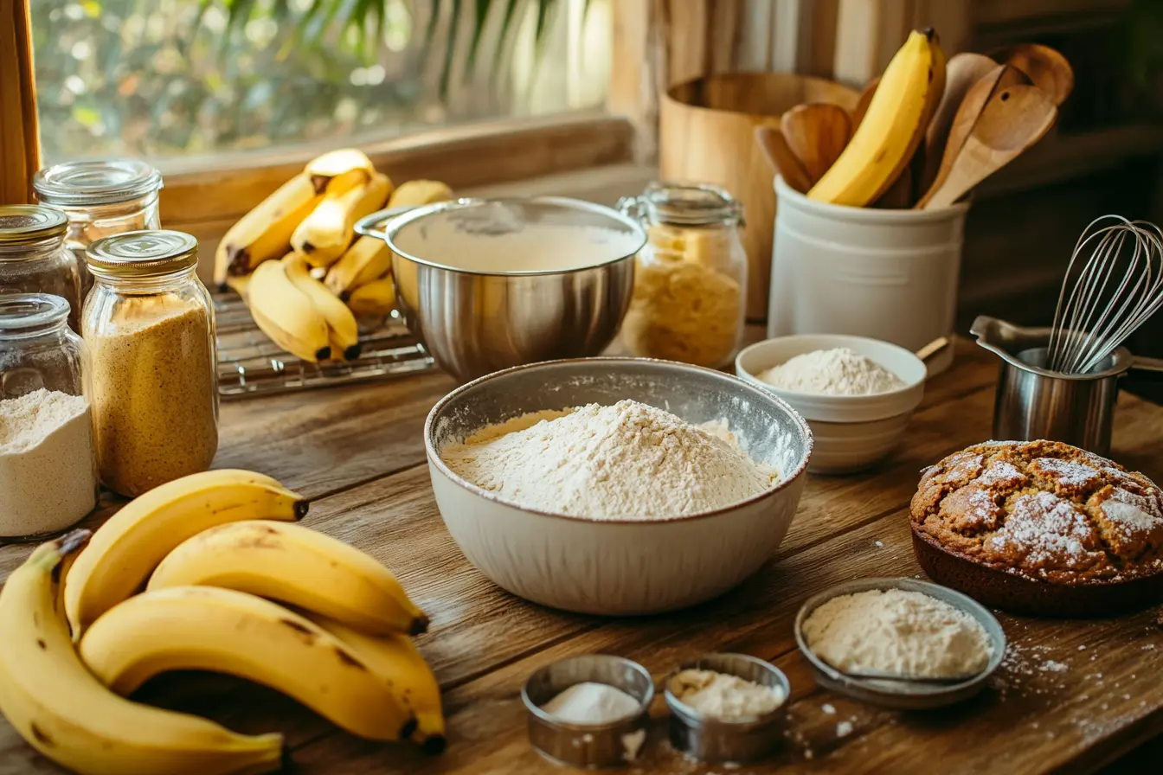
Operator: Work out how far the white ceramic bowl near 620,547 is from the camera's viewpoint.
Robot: 3.5 feet
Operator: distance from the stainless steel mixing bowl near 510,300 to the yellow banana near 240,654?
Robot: 1.4 feet
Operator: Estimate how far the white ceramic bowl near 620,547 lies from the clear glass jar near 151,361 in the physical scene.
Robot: 1.2 feet
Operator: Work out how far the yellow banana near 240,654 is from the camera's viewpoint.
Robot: 3.3 feet
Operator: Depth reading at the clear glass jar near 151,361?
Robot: 4.0 feet
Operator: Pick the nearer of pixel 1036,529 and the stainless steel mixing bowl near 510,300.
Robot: pixel 1036,529
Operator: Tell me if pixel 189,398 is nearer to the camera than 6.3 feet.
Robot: yes
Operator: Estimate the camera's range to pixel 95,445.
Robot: 4.0 feet
